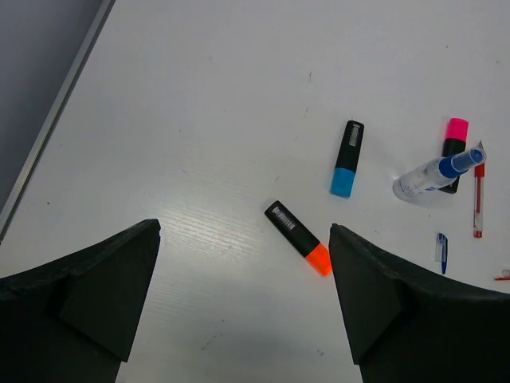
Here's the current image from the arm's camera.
1. The blue pen cap at (343, 183), left of the hand or right of it?
right
2. How far am I from the orange-capped highlighter at (305, 242), measured at the fingertips (cm)? Digits only.
23.3
3. Please estimate the fingertips' distance from the red pen at (482, 171). Use cm. Digits only.
42.3
4. lateral delta fingertips to the blue-capped highlighter at (346, 167)
Use cm.
right 12.0
5. How far are the gripper fingertips from the red cap at (457, 125) (cm)? Digits only.
41.0
6. How far forward along the approach axis does the blue pen cap at (343, 183) sit relative to the gripper's fingertips (cm)? Digits only.
17.9
7. If we only count the gripper's forward direction, how far is the blue-capped highlighter at (346, 167) from the fingertips (cm)? Digits only.
19.7
